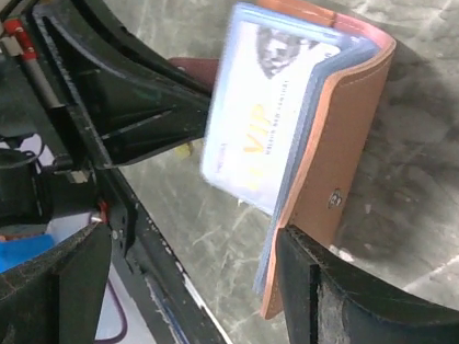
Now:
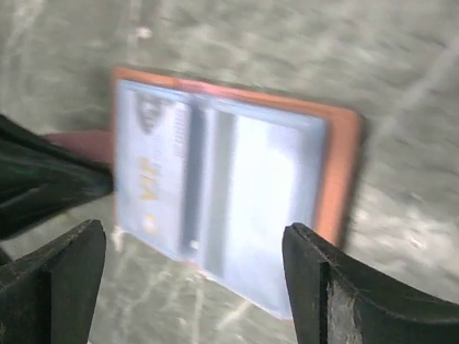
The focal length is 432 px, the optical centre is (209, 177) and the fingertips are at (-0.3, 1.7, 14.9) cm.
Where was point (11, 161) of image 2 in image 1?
[137, 84]
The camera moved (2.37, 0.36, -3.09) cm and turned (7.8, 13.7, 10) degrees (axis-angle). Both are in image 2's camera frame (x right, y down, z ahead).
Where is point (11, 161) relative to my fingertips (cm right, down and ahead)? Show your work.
Same point in image 1: (137, 84)
Lens distortion: small
Corrected for the turn = (137, 84) rotated by (-7.8, -13.7, -10) degrees = (16, 163)
Parallax in x = 16 - 11 = 5 px, too small to triangulate
Estimated depth ~ 24.0 cm
Right of the camera = (x - centre x) * depth / focal length = (11 - 209) * 24.0 / 432 = -11.0 cm
Down from the camera = (y - centre y) * depth / focal length = (161 - 177) * 24.0 / 432 = -0.9 cm
Offset = (right, down, depth) - fingertips = (-11.0, -0.9, 24.0) - (-0.3, 1.7, 14.9) = (-10.7, -2.6, 9.1) cm
Between the fingers? no
